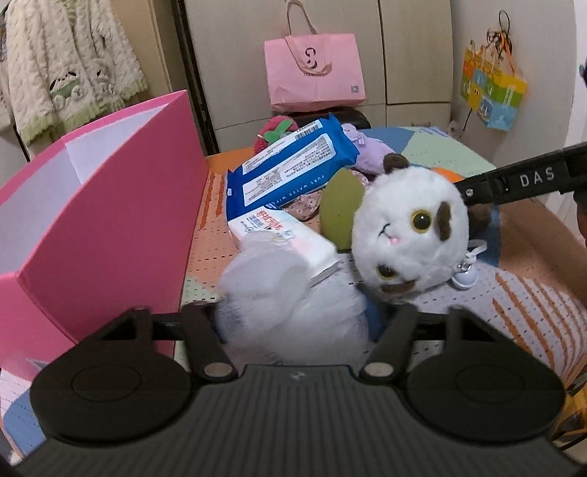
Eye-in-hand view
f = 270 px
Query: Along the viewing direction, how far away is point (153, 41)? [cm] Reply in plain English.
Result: Point (153, 41) sits 80 centimetres from the camera.
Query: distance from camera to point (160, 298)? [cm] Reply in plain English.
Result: Measured from the camera, point (160, 298) is 15 centimetres away.
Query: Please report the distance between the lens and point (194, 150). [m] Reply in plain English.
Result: The camera sees point (194, 150) at a depth of 0.28 metres.
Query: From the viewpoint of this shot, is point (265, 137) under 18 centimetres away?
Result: No.
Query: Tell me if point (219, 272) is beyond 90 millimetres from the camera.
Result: Yes.
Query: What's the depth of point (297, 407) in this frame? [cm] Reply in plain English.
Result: From the lens, point (297, 407) is about 5 centimetres away.
